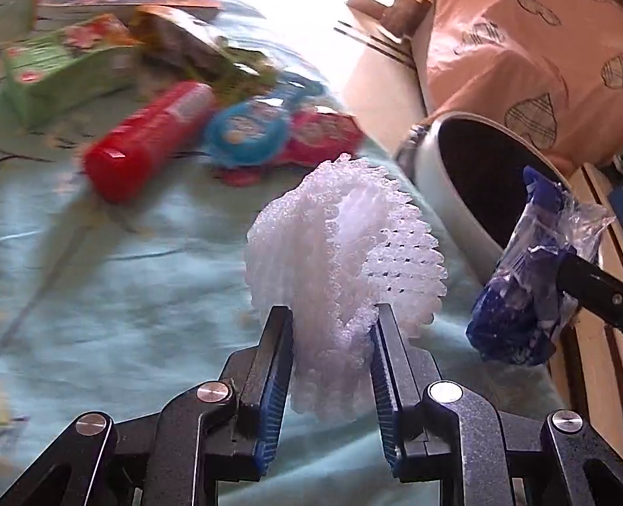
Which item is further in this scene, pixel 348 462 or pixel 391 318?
pixel 348 462

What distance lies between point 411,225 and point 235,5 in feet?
1.194

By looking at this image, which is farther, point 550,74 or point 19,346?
point 550,74

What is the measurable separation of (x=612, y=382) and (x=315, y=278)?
3.432 ft

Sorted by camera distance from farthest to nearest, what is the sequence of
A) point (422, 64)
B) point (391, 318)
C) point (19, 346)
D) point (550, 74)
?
1. point (422, 64)
2. point (550, 74)
3. point (19, 346)
4. point (391, 318)

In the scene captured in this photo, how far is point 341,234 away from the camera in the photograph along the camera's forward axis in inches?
4.17

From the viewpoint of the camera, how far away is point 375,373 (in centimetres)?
9.8

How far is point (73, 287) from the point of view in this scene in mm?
158

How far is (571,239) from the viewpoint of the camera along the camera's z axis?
0.571 feet

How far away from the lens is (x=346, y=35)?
1707 millimetres

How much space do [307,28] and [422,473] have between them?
1.826 m

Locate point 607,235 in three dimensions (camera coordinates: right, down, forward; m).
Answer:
(0.855, -0.030, 0.954)

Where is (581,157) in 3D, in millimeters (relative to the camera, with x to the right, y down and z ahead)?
(931, -309, 1151)

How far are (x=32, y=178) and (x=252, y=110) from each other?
13.6 centimetres

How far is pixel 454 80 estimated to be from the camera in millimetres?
1156

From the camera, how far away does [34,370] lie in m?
0.131

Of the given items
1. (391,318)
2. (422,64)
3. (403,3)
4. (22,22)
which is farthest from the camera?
(403,3)

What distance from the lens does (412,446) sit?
7.0 centimetres

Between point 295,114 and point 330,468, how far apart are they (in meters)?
0.209

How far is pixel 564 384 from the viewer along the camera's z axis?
0.933 m

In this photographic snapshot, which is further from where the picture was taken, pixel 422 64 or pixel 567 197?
pixel 422 64

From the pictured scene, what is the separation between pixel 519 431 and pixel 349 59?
1.707 m

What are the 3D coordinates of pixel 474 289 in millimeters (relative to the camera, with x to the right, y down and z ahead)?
(102, 25, 241)
